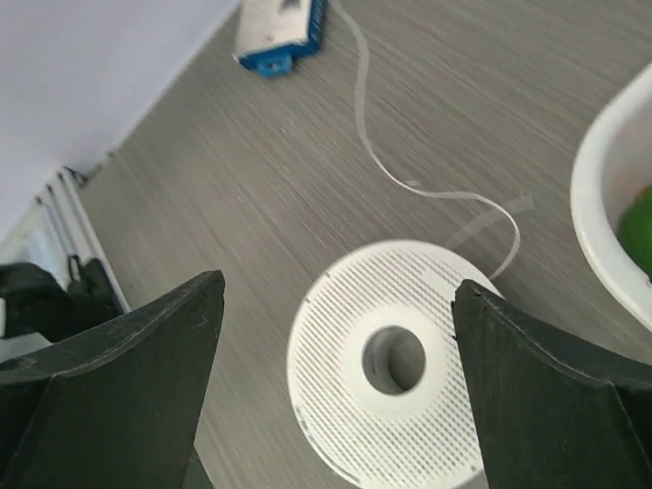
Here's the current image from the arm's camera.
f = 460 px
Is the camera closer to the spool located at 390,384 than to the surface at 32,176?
yes

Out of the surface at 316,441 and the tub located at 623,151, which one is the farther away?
the surface at 316,441

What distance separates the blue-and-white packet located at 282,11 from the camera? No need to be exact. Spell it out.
five hundred eighty-three millimetres

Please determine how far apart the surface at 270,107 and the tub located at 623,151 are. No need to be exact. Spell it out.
four hundred thirty-one millimetres

